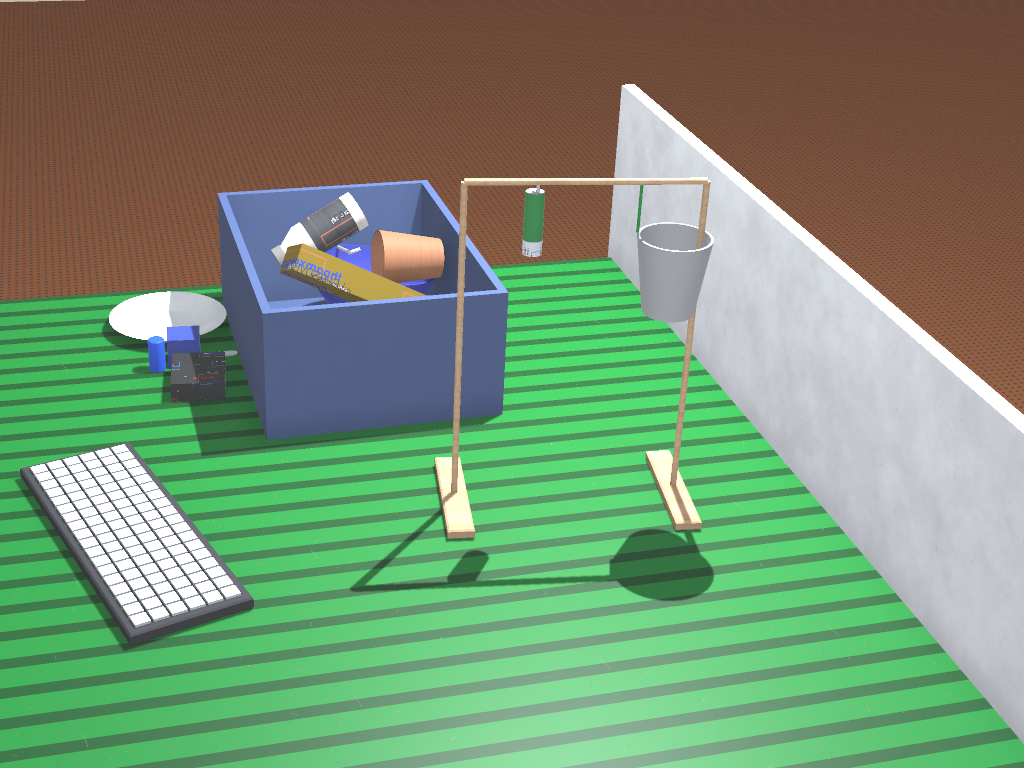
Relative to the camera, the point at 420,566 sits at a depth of 1.61 m.
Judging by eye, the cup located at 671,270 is 1.57 m from the camera.
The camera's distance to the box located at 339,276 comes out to 1.88 m.
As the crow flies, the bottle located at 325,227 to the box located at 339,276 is 0.16 m.
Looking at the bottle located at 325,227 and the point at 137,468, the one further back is the bottle located at 325,227.
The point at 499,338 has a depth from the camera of 1.86 m.
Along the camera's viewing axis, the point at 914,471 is 1.55 m out.
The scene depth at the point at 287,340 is 1.78 m.
